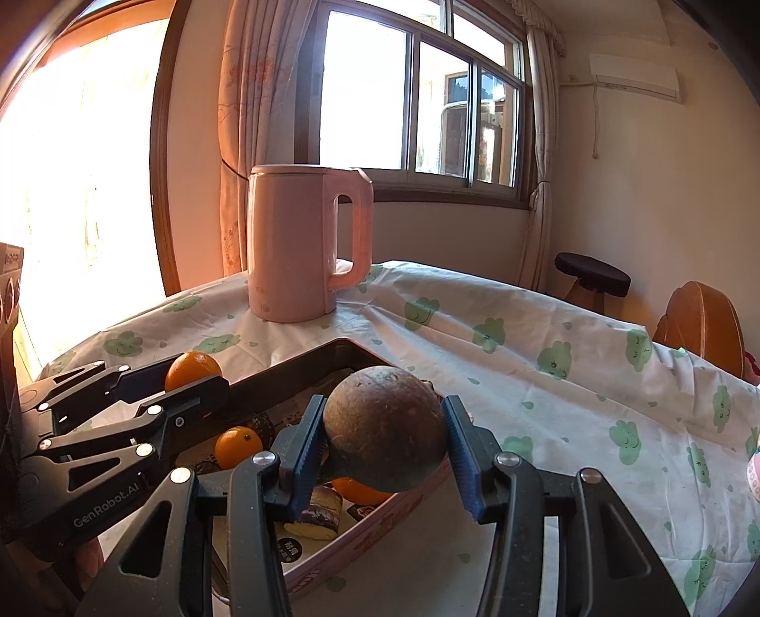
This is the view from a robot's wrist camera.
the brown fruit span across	4.0 centimeters
